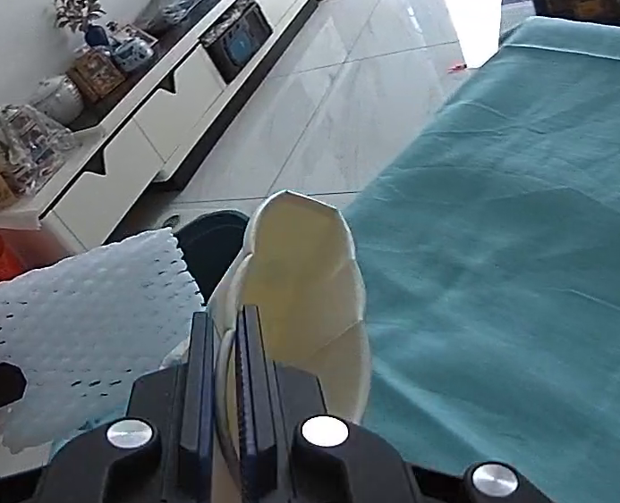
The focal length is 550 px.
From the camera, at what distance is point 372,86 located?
1.914m

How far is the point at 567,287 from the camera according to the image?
21.7 centimetres

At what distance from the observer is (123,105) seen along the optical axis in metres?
1.721

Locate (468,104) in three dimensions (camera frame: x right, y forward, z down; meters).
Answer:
(0.100, 0.324, -0.088)

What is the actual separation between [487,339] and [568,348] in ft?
0.115

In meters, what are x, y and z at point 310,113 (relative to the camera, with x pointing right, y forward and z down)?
(0.009, 1.956, -0.499)

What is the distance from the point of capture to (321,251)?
0.502ft

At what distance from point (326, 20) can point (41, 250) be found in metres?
1.747

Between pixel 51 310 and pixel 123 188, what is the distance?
158.4 cm

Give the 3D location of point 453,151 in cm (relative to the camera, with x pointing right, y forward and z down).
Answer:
(8.2, 30.3, -5.5)

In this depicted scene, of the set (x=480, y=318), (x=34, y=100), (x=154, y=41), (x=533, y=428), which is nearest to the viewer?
(x=533, y=428)

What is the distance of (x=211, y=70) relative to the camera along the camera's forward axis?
203.8 centimetres

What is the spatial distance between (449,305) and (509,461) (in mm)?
80

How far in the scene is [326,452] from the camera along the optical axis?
3.09 inches

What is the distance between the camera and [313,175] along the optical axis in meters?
1.675

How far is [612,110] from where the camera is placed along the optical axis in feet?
0.868

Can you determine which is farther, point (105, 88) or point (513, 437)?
point (105, 88)

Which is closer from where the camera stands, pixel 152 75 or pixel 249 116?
pixel 152 75

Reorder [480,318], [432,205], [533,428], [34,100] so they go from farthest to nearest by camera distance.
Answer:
[34,100] > [432,205] > [480,318] > [533,428]

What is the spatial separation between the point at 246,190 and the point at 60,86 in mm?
772

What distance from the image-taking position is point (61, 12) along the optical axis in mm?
1804

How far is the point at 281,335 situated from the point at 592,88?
24.9cm
